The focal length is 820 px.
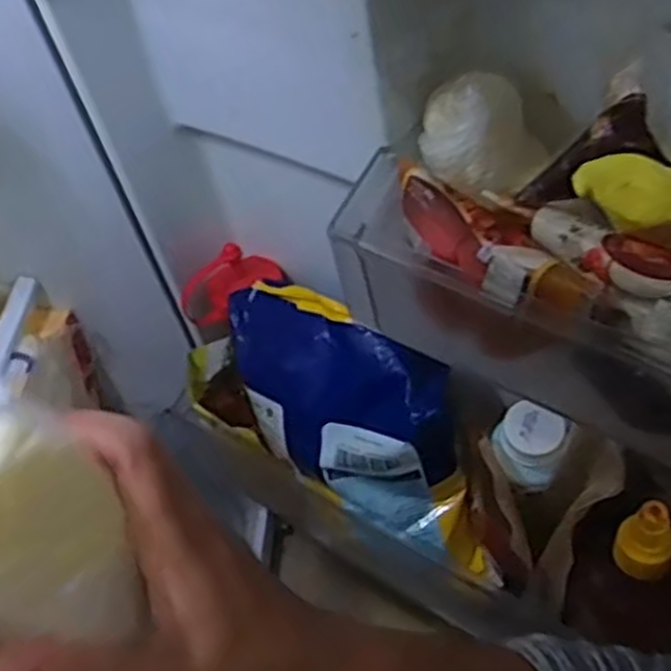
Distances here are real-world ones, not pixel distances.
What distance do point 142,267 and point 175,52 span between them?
9.39 inches

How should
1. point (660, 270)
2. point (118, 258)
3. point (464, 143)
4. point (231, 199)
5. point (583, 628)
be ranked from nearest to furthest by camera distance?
1. point (660, 270)
2. point (464, 143)
3. point (583, 628)
4. point (231, 199)
5. point (118, 258)

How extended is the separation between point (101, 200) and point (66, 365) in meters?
0.16

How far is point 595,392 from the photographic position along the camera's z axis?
31.4cm

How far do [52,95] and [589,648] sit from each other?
494 mm

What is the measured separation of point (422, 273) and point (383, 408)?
241 mm

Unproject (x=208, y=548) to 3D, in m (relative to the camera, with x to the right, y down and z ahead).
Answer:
(-0.050, 0.085, 0.326)

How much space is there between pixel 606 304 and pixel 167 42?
1.127 ft

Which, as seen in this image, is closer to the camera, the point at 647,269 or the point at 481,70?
the point at 647,269

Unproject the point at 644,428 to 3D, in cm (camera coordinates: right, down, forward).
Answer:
(11.8, 3.5, 30.9)

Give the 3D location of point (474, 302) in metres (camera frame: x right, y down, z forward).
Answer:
(0.054, -0.013, 0.319)

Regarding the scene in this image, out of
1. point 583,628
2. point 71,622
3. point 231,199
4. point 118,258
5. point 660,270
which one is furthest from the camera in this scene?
point 118,258

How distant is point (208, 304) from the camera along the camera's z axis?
2.134ft

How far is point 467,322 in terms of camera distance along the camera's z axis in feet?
1.09

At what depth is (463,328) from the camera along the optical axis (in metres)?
0.34

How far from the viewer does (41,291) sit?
734mm

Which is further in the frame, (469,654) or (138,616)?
(469,654)

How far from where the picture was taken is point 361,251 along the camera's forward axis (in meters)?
0.34

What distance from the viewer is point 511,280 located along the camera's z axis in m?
0.31

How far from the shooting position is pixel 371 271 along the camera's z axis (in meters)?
0.35

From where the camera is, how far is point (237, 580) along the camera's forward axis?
0.33 m

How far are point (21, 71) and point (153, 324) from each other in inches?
10.28

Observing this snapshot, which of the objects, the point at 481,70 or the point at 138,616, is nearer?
the point at 138,616
